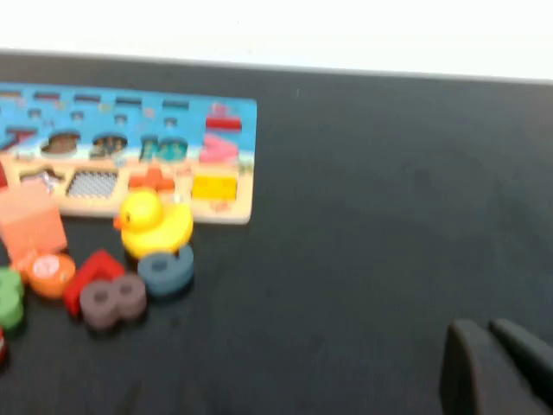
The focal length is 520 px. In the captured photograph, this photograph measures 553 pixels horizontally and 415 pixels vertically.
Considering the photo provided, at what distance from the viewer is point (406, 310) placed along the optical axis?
0.817 feet

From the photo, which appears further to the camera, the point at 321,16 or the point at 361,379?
the point at 321,16

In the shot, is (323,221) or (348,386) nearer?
(348,386)

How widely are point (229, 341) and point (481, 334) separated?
143 mm

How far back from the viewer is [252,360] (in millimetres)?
224

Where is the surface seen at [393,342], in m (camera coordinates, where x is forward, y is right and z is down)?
(0.235, 0.055, 0.058)

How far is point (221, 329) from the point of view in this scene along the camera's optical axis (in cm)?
23.4

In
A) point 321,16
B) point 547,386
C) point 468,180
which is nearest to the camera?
point 547,386

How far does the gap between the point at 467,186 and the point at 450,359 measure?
23.9cm

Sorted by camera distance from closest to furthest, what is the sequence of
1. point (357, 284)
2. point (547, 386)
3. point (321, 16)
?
point (547, 386) → point (357, 284) → point (321, 16)

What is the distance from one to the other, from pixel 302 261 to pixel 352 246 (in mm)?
31

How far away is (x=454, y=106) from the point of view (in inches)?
15.93

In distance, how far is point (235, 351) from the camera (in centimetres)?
22.6

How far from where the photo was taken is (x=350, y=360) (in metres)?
0.227

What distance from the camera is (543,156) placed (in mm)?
358

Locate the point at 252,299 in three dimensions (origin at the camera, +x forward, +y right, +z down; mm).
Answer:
(248, -8, 41)

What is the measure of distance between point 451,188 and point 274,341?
162 millimetres

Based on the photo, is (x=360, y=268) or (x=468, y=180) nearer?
(x=360, y=268)

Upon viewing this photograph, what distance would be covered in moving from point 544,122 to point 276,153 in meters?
0.209

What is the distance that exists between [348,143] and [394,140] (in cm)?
3.3

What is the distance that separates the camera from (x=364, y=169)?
0.336m

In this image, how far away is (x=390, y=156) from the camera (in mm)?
350

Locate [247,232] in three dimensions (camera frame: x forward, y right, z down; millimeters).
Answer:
(285, -12, 10)
